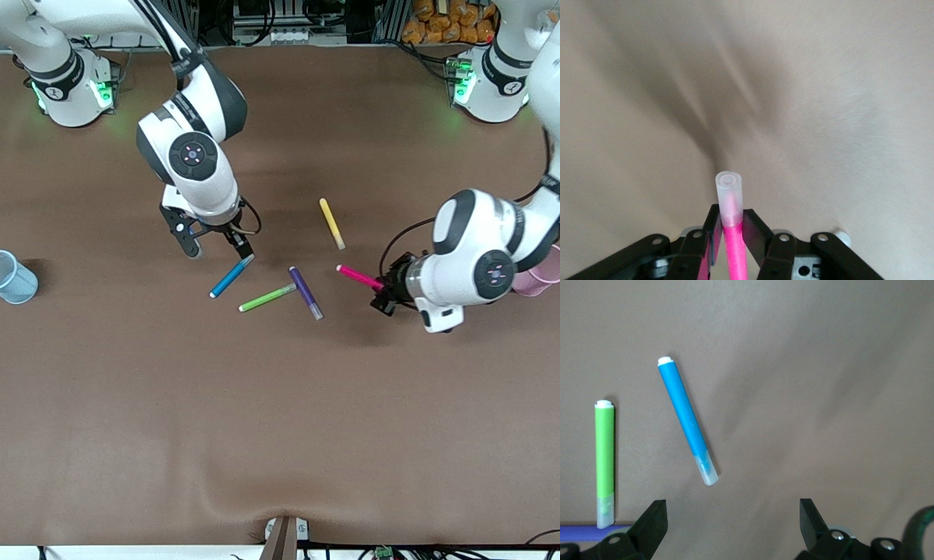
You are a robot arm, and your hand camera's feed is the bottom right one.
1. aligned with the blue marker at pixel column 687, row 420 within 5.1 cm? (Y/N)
N
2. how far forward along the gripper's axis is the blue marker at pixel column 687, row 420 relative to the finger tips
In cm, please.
approx. 5.4 cm
